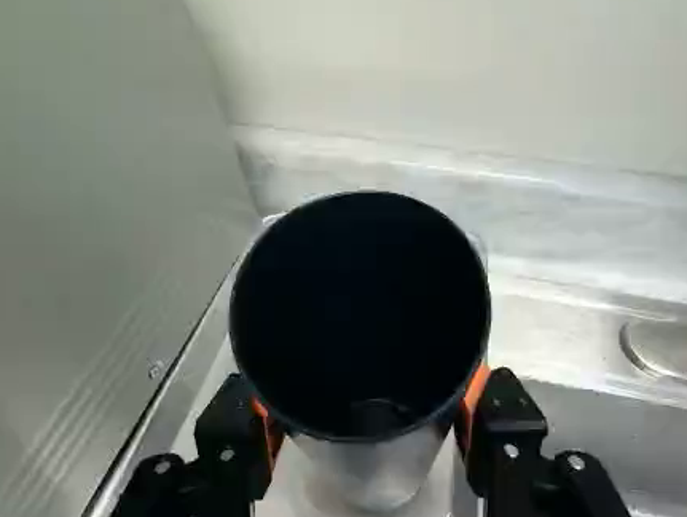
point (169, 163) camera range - 0.270 meters
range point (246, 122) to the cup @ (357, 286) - 0.291 meters
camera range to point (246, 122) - 0.398 meters
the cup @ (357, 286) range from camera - 0.169 meters
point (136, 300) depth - 0.255 meters
